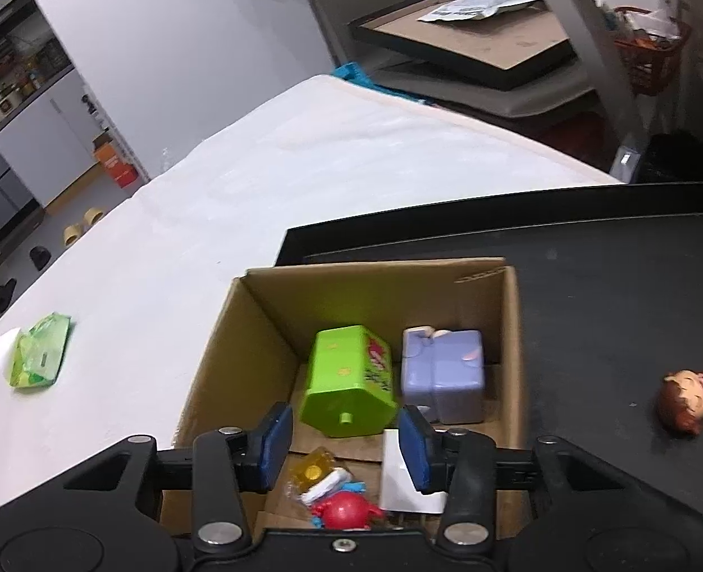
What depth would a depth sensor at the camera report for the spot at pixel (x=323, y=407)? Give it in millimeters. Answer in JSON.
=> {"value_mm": 222}
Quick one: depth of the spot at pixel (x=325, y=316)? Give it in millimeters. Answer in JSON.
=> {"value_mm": 245}
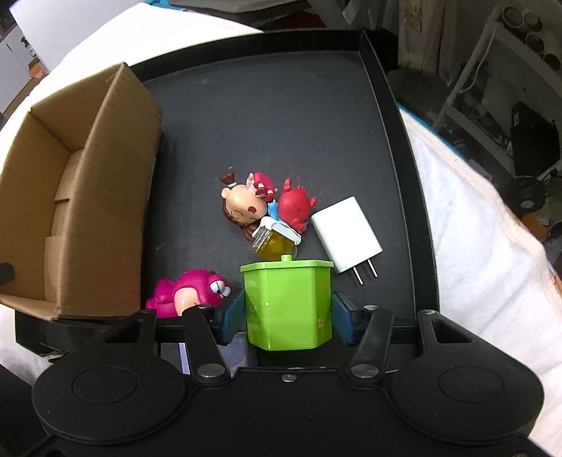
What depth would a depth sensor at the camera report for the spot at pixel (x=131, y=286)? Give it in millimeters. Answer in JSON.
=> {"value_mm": 174}
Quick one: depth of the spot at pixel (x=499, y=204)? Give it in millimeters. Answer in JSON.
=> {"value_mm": 183}
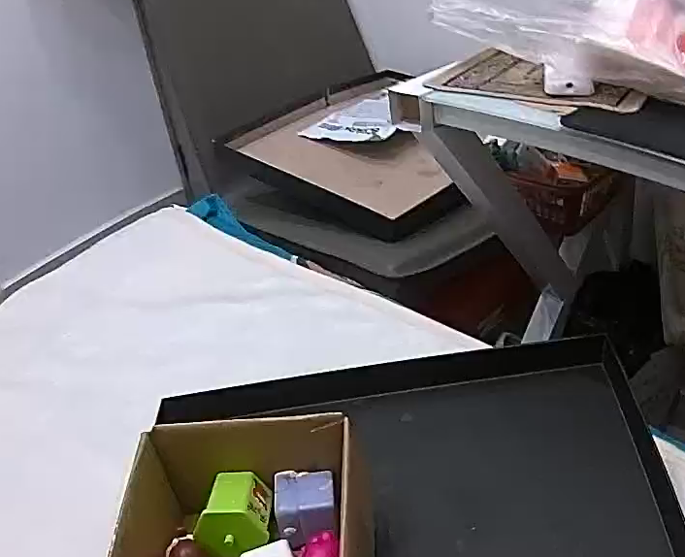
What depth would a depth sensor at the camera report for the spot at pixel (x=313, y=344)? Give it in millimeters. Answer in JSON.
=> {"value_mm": 720}
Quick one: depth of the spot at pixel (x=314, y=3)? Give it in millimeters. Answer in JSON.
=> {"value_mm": 1225}
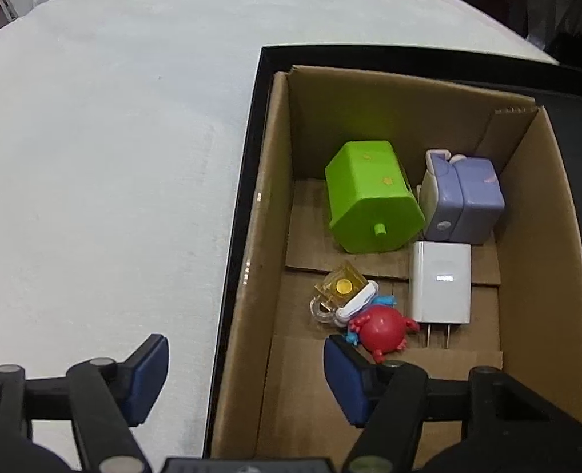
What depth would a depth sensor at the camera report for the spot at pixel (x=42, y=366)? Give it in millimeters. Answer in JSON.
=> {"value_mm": 238}
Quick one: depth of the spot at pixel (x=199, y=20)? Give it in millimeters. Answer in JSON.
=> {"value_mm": 415}
